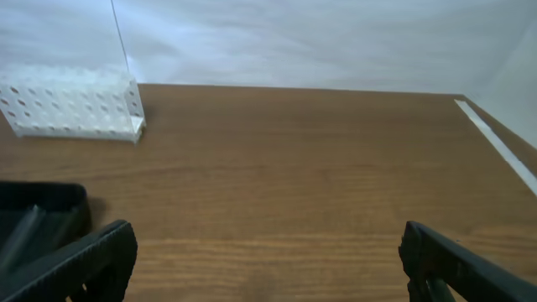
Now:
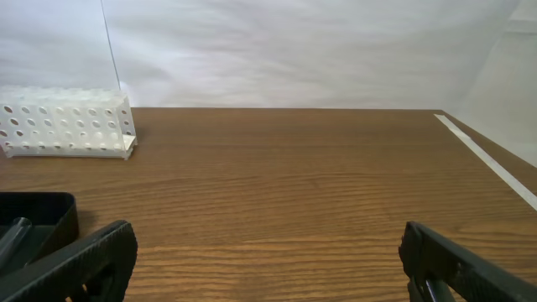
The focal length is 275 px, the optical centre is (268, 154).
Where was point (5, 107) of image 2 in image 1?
[11, 88]
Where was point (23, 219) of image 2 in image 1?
[36, 207]
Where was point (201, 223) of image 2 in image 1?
[211, 216]
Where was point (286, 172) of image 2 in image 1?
[296, 162]
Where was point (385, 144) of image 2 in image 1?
[400, 133]
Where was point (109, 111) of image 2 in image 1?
[116, 96]
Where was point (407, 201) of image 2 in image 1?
[418, 199]
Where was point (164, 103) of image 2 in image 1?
[173, 80]
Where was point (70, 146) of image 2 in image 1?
[79, 128]
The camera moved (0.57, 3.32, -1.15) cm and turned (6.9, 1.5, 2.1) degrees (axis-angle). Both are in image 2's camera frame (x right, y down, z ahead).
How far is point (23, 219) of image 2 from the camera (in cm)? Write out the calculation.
In image 1: (36, 207)
Lens distortion: small
With the camera's turn undone = (36, 207) rotated by (-6.9, -1.5, -2.1) degrees = (18, 253)
Shift in y = 253 - 219 = 34 px
Pixels from centre = 253 - 154 = 99 px
Depth = (focal length * move down - pixels from centre * move ahead) / shift = (275 * 3.32 - 99 * (-1.15)) / 34 = (913 - (-113.85)) / 34 = 1026.85 / 34 = 30.2 cm
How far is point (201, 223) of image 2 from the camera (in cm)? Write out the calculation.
In image 1: (211, 216)
Lens distortion: small
With the camera's turn undone = (211, 216) rotated by (-6.9, -1.5, -2.1) degrees = (204, 255)
Shift in y = 255 - 223 = 32 px
Pixels from centre = 255 - 154 = 101 px
Depth = (focal length * move down - pixels from centre * move ahead) / shift = (275 * 3.32 - 101 * (-1.15)) / 32 = (913 - (-116.15)) / 32 = 1029.15 / 32 = 32.2 cm
